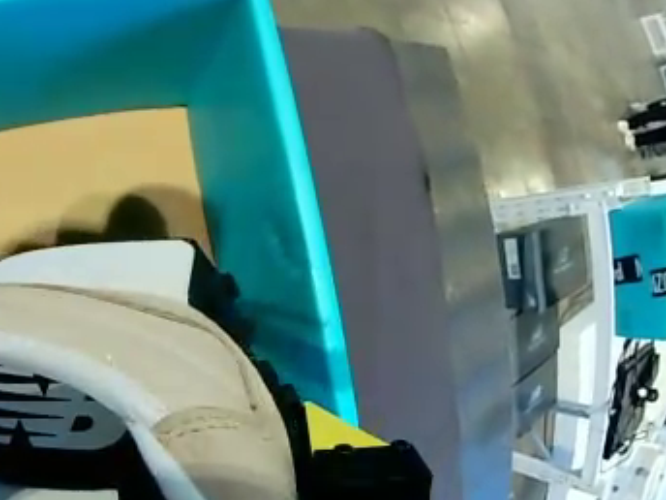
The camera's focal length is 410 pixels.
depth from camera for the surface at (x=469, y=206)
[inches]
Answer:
~16.4 in
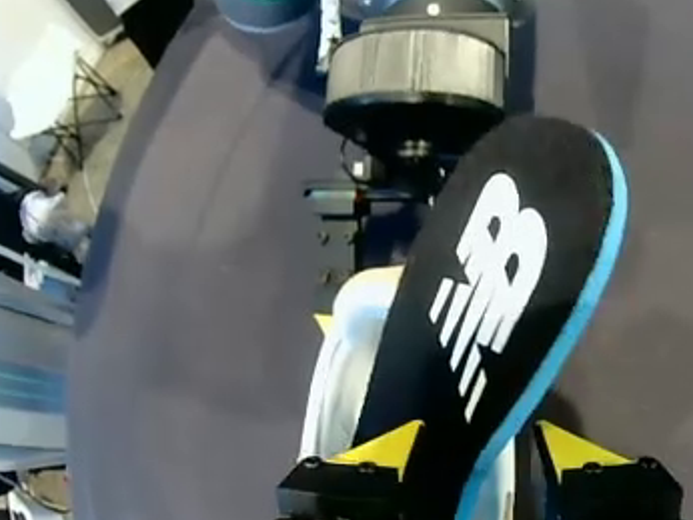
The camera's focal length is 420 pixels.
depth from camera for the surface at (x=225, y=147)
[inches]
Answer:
~14.3 in
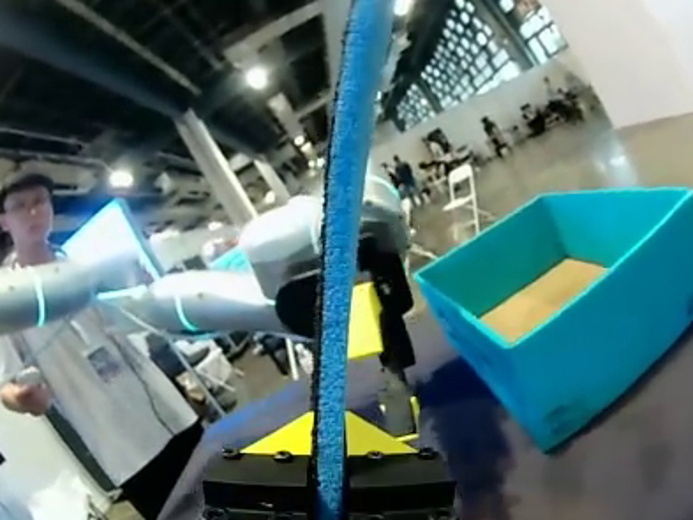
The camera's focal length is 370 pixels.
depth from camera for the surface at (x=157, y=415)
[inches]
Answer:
~34.5 in
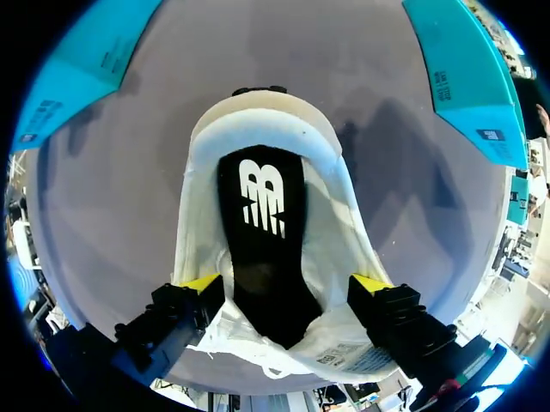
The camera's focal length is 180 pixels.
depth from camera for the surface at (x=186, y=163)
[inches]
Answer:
~5.7 in
